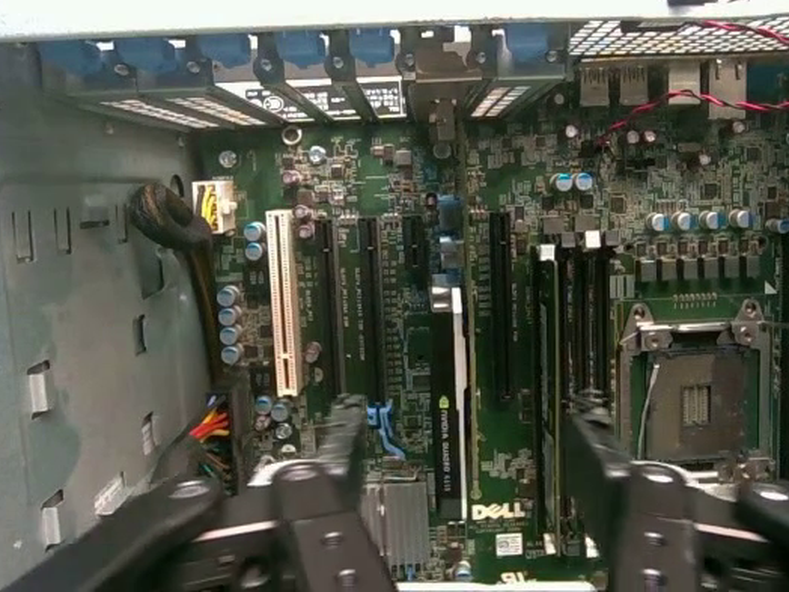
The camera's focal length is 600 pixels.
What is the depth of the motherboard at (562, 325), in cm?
29.1
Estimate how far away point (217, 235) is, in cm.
27.8
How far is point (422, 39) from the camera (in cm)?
16.8
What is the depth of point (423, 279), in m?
0.28
